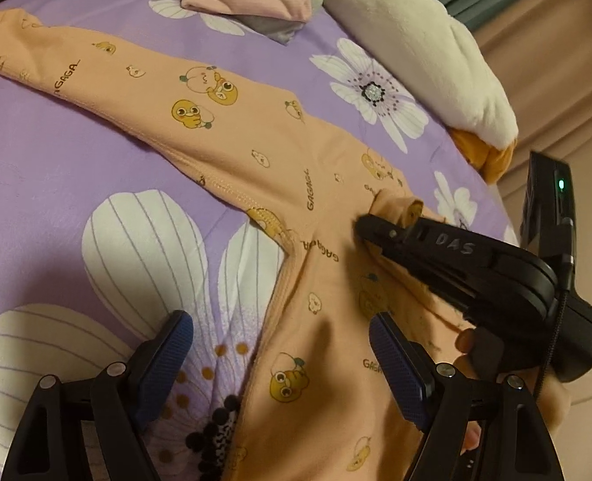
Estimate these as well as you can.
In camera coordinates, pixel (479, 136) has a depth of 17.7 inches.
Depth-wise, of pixel (237, 112) and pixel (479, 132), the nearer is pixel (237, 112).
When pixel (376, 210) and pixel (504, 274) are compared by distance to the camera, the closer is pixel (504, 274).
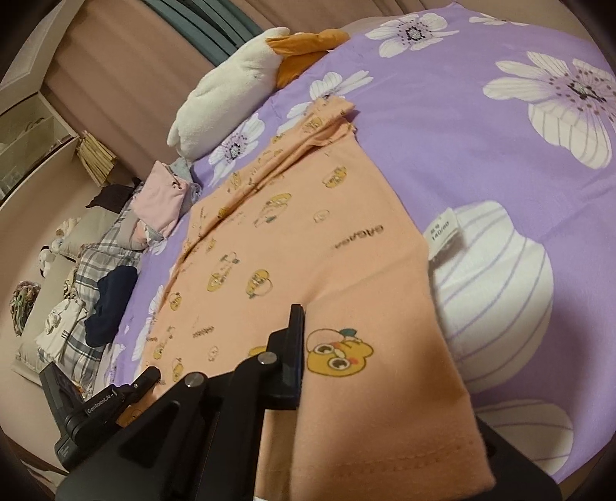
In camera coordinates, pixel (195, 163) has a depth of 27.7 inches.
Depth-wise, of pixel (332, 221) and pixel (308, 65), the nearer is pixel (332, 221).
When pixel (157, 172) and pixel (241, 412) are compared by distance to the camera, the closer is pixel (241, 412).
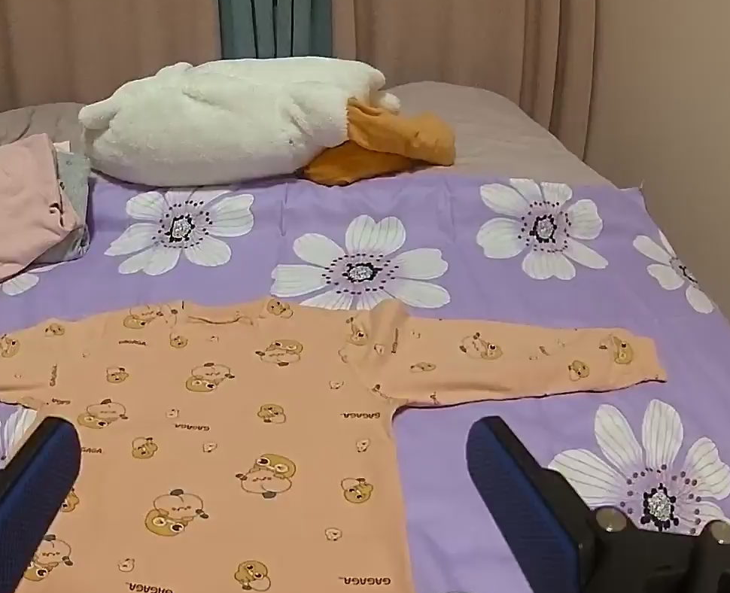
In camera coordinates, pixel (65, 106) has a depth of 47.3 inches.
Depth-wise, of pixel (193, 38) and pixel (325, 390), the nearer is pixel (325, 390).
When pixel (204, 232) and pixel (255, 431) are compared by distance to the camera, the closer is pixel (255, 431).
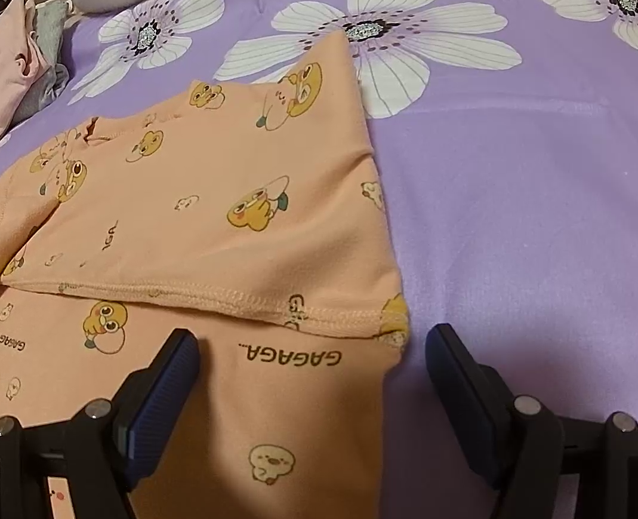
In camera coordinates, pixel (418, 213) has a depth of 5.2 inches.
Depth-wise, of pixel (316, 433) and pixel (36, 338), the nearer is pixel (316, 433).
When pixel (609, 347) and pixel (176, 254) are compared by distance to the camera, the closer is pixel (609, 347).
